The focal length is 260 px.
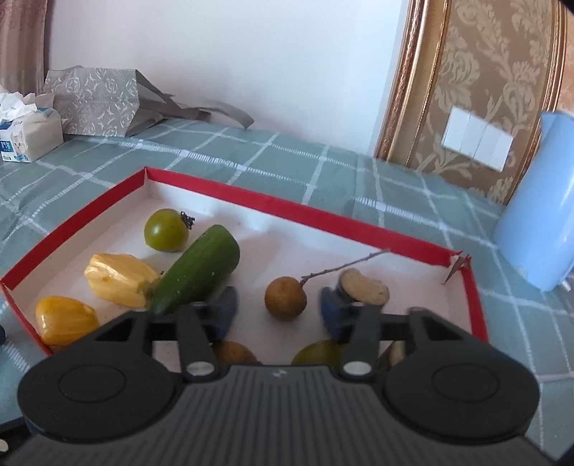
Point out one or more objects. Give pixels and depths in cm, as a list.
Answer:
- small brown round fruit [285, 298]: 14.9 cm
- red tray [294, 210]: 22.4 cm

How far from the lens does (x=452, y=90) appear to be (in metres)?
0.398

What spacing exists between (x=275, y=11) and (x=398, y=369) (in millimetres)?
677

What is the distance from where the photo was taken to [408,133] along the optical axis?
47.0cm

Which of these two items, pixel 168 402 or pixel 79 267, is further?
pixel 79 267

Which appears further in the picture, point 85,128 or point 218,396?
point 85,128

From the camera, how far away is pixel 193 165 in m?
0.332

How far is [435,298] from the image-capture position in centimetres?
19.5

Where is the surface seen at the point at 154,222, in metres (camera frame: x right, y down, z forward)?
(-0.094, -0.004, 0.188)

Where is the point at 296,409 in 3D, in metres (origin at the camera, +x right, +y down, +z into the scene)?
(0.004, 0.036, 0.044)

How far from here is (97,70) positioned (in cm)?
32.7

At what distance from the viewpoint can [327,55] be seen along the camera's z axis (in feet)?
1.661

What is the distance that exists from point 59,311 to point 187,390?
0.347 ft

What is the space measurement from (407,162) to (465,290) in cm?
39.4

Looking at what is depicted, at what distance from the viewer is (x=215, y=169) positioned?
32.9 cm

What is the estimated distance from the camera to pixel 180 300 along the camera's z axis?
0.467ft

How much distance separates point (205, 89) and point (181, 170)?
0.419 m

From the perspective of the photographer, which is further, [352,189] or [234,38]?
[234,38]
